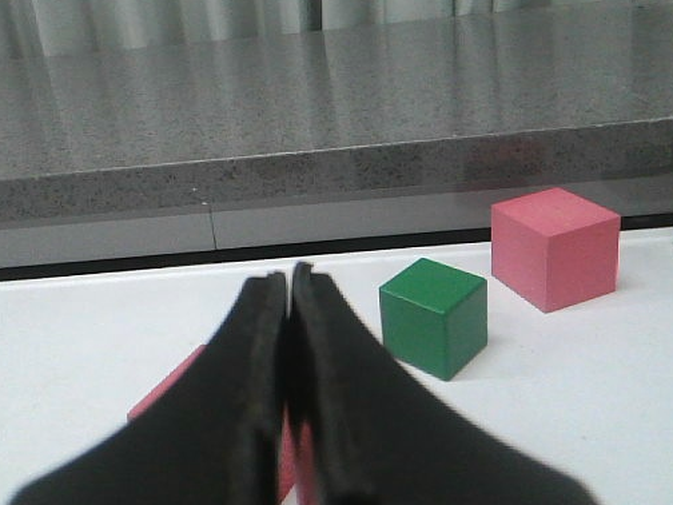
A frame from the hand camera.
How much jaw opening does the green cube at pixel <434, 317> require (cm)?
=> about 6.4 centimeters
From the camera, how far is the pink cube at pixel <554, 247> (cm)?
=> about 43.1 centimeters
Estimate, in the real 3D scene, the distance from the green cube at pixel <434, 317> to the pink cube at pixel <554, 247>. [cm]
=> about 10.7 centimeters
